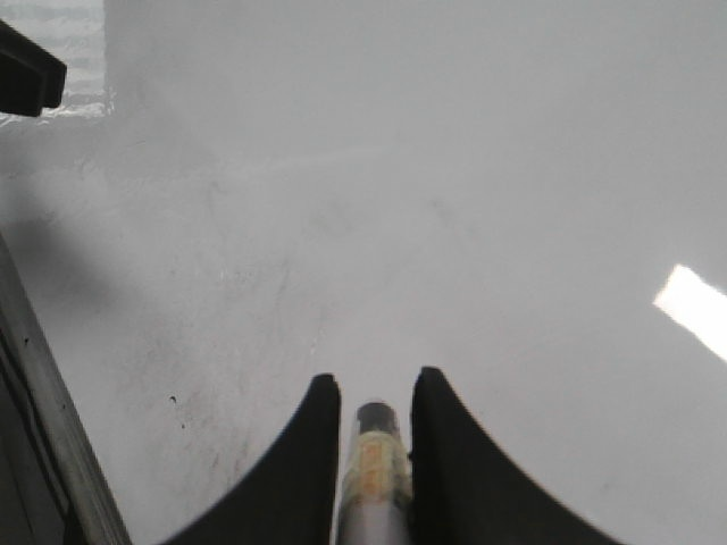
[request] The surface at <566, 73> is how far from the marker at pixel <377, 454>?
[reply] ~12.3 inches
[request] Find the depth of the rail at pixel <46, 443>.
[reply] ~13.3 inches
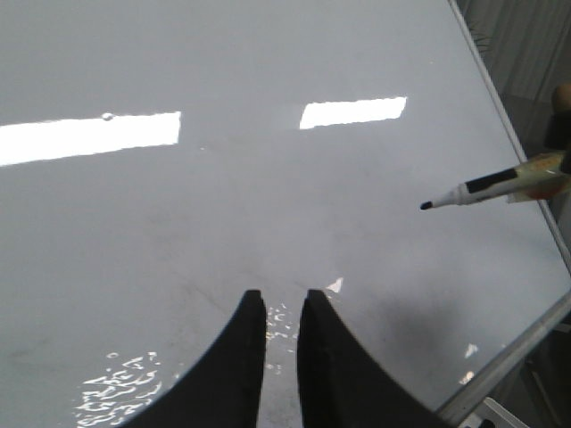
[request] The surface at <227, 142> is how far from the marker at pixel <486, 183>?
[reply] ~6.9 inches
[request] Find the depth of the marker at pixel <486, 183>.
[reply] ~10.7 inches
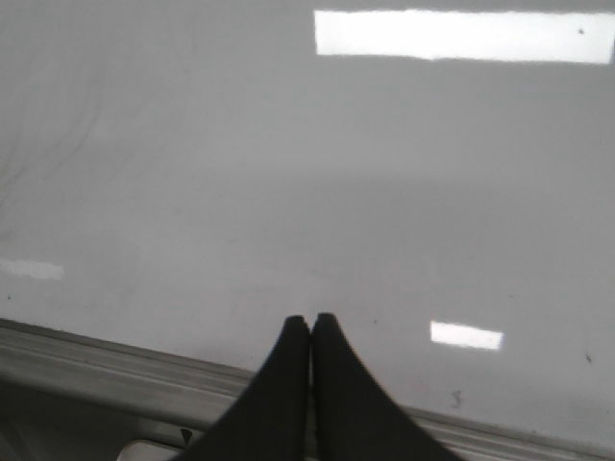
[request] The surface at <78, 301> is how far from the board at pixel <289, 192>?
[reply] ~3.5 inches
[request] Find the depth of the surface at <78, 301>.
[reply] ~6.9 inches
